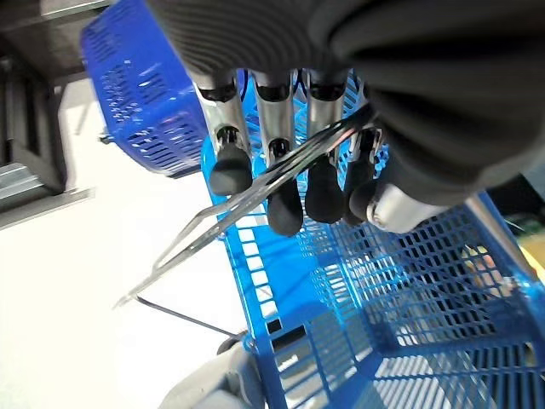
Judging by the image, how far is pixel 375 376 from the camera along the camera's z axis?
372 millimetres

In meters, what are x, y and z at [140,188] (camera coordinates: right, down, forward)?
(-0.393, -0.088, 0.759)

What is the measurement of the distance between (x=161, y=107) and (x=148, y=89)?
2.02 inches

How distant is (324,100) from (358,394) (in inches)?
14.06

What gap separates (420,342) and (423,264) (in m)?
0.111

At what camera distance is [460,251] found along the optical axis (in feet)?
1.112

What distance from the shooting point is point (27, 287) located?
68.5 centimetres

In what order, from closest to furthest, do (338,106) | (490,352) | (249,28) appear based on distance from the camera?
(249,28) → (338,106) → (490,352)

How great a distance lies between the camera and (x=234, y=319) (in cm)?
63.2

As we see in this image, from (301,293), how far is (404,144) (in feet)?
1.041

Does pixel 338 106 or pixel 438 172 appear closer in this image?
pixel 438 172

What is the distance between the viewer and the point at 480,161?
0.190 ft

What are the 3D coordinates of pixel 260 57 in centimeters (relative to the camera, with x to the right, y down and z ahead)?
(-0.5, -4.4, 7.3)

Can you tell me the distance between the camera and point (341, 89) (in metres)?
0.113

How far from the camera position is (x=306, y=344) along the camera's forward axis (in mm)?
323

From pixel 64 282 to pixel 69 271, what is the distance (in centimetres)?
2.9

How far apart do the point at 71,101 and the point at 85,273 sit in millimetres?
585

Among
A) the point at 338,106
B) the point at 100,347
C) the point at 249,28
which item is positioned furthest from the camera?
the point at 100,347

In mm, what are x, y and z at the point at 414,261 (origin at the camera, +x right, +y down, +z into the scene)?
(194, 59, 381)

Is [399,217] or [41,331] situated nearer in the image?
[399,217]

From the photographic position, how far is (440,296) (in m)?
0.364

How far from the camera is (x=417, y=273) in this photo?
38.1 cm

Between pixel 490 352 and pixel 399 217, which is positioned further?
pixel 490 352
